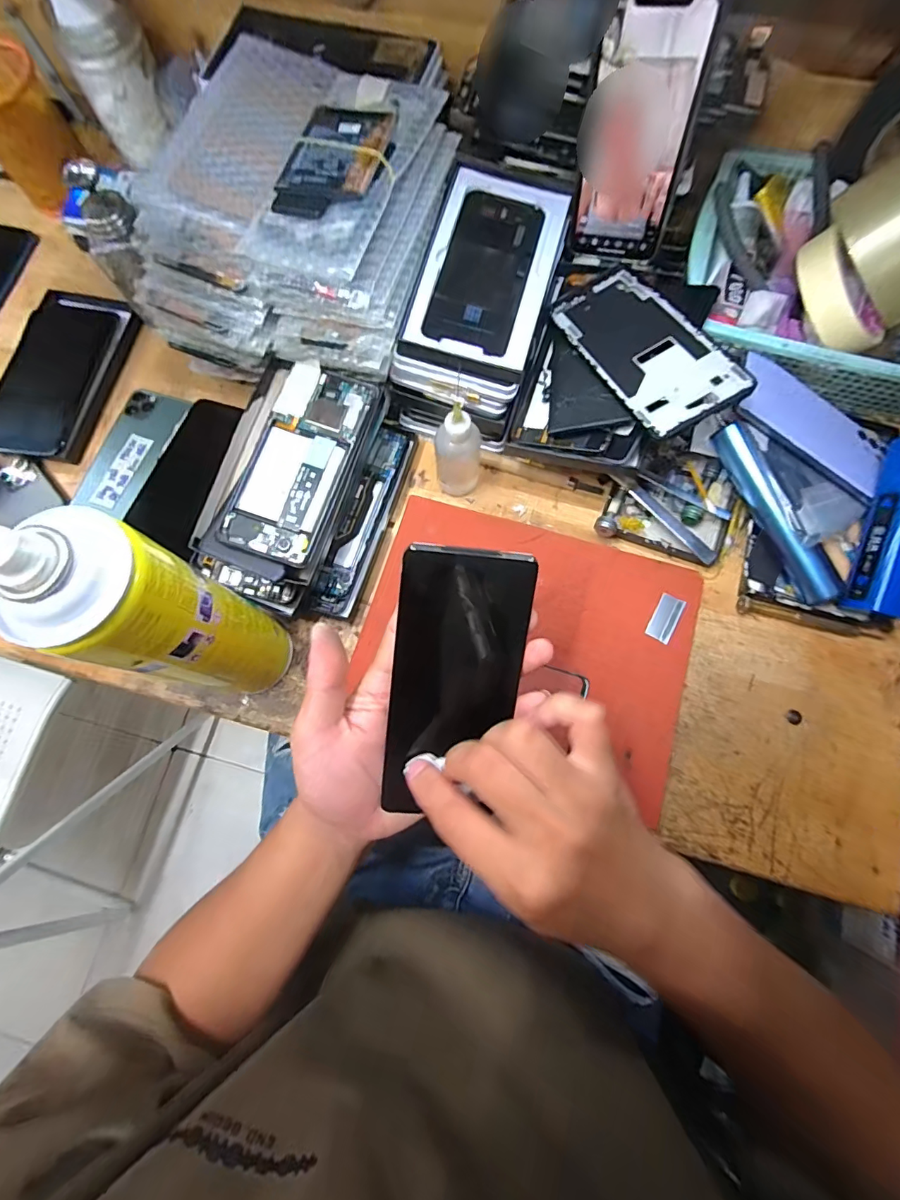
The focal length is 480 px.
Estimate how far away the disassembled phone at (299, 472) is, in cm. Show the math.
Edges: (365, 381), (282, 578)
True size parallel to the image plane ≈ 16.3 cm
Size in pixels = √((365 − 282)² + (578 − 381)²) = 214 px
Depth = focal length × true size ÷ size in pixels = 480 × 16.3 ÷ 214 = 36.6 cm
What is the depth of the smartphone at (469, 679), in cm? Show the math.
Edges: (444, 547), (419, 814)
True size parallel to the image plane ≈ 14.9 cm
Size in pixels = √((444 − 419)² + (814 − 547)²) = 268 px
Depth = focal length × true size ÷ size in pixels = 480 × 14.9 ÷ 268 = 26.7 cm
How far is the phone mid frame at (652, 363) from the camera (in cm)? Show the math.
Edges: (584, 288), (711, 414)
True size parallel to the image plane ≈ 13.4 cm
Size in pixels = √((711 − 584)² + (414 − 288)²) = 179 px
Depth = focal length × true size ÷ size in pixels = 480 × 13.4 ÷ 179 = 35.9 cm
